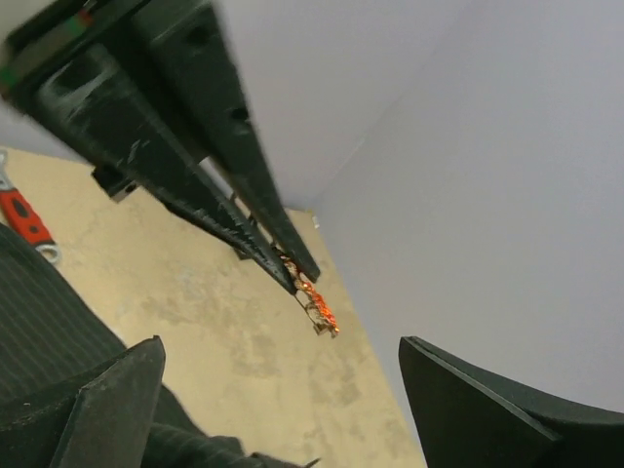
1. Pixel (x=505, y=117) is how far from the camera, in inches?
26.5 in
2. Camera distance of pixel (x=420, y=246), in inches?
29.8 in
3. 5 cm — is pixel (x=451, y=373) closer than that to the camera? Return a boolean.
false
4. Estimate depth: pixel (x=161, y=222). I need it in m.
0.698 m
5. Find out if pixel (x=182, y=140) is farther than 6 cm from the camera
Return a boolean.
true
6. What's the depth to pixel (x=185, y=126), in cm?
13.9 cm
